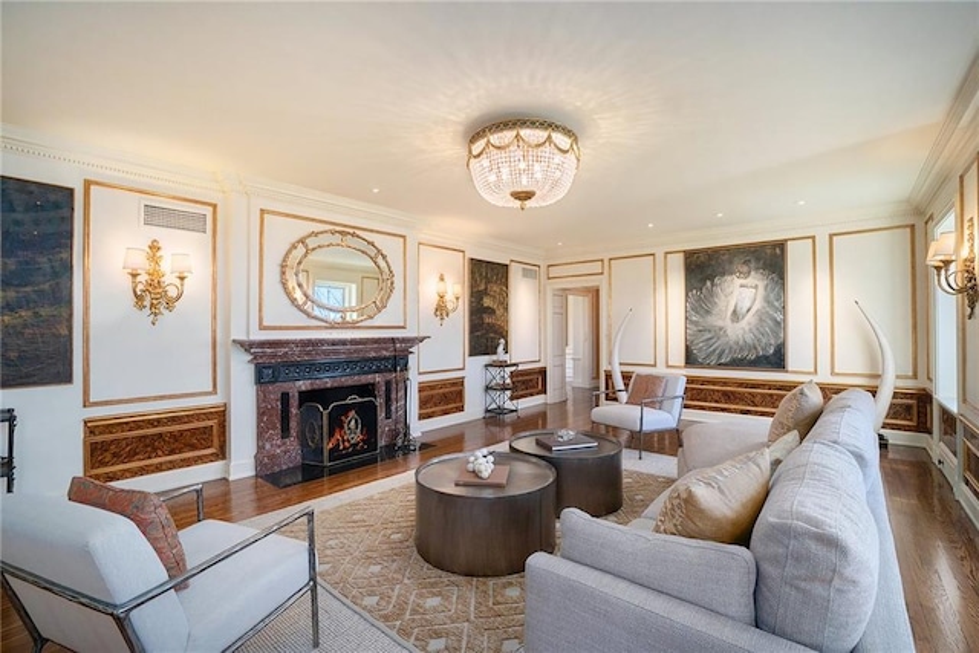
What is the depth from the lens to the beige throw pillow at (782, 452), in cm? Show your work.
Opposite edges: (798, 432), (770, 464)
True span across the line of sight ≈ 17.6 cm
Span in pixels = √((798 - 770)² + (464 - 432)²) = 43 px
Focal length ≈ 460 px
Depth = focal length × true span / span in pixels = 460 × 17.6 / 43 = 188.3 cm
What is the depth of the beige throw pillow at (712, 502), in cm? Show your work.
Opposite edges: (666, 495), (767, 494)
True span across the line of sight ≈ 30.2 cm
Span in pixels = √((767 - 666)² + (495 - 494)²) = 101 px
Depth = focal length × true span / span in pixels = 460 × 30.2 / 101 = 137.5 cm
